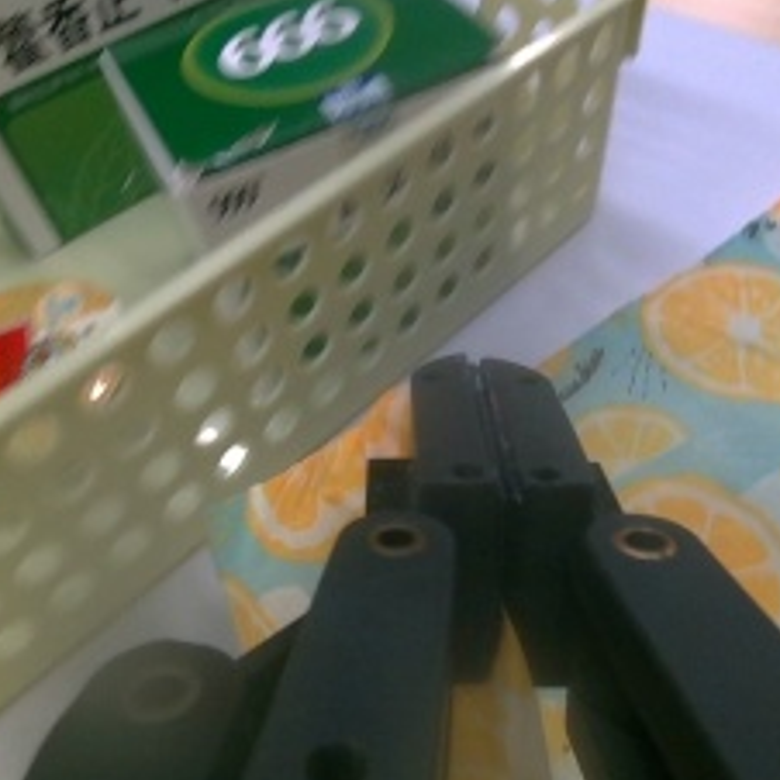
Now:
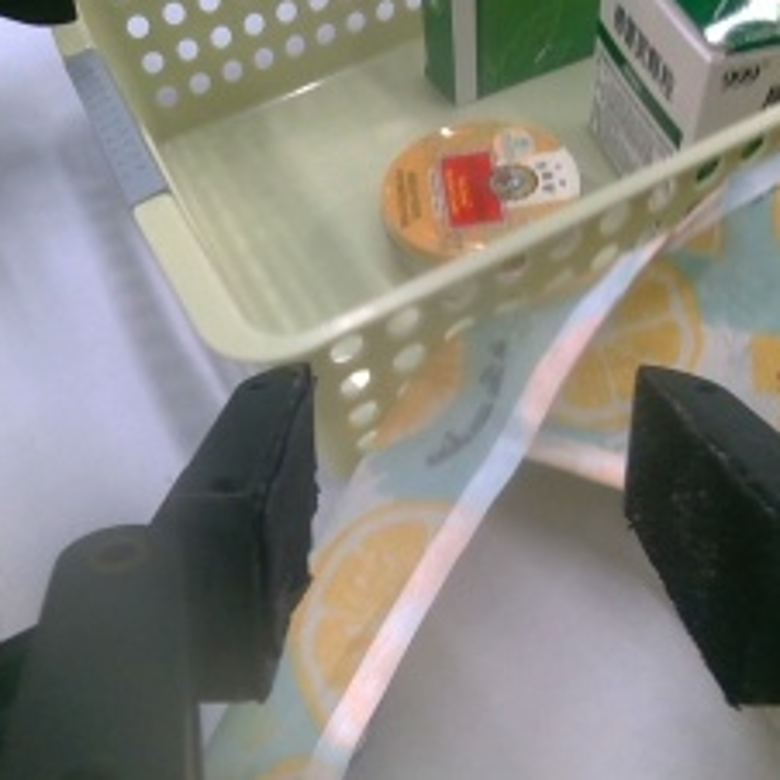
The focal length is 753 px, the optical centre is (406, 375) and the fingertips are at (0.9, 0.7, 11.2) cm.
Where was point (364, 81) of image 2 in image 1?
out of view
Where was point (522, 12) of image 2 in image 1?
[80, 140]
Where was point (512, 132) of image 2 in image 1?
[60, 292]
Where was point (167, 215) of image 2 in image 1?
out of view
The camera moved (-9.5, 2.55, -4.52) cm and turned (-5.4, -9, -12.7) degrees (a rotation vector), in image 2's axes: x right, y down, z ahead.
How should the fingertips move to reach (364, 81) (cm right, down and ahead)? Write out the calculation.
Match in image 1: out of view, so can't triangulate
Estimated depth ≈ 34.0 cm
Right of the camera = (x - centre x) · depth / focal length = (364 - 406) · 34.0 / 753 = -1.9 cm
Down from the camera = (y - centre y) · depth / focal length = (81 - 375) · 34.0 / 753 = -13.3 cm
From the fingertips = (right, down, depth) - fingertips = (-1.9, -13.3, 34.0) - (0.9, 0.7, 11.2) = (-2.8, -14.0, 22.8) cm
Between the fingers? no
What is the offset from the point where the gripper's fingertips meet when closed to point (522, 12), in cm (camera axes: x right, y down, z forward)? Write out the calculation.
Match in image 1: (80, 140)
Lens distortion: small
With the camera's turn undone = (80, 140) rotated by (5.4, 9, 12.7) degrees = (268, 20)
Shift in x = 268 - 522 = -254 px
Pixels from centre = 268 - 406 = -138 px
Depth = (focal length · move right - pixels from centre · move ahead) / shift = (753 · (-9.5) - (-138) · (-4.52)) / (-254) = (-7153.5 - 623.76) / (-254) = -7777.26 / (-254) = 30.6 cm
Right of the camera ≈ 4.8 cm
Down from the camera ≈ -14.9 cm
From the fingertips = (right, down, depth) - fingertips = (4.8, -14.9, 30.6) - (0.9, 0.7, 11.2) = (3.9, -15.6, 19.4) cm
Between the fingers? no
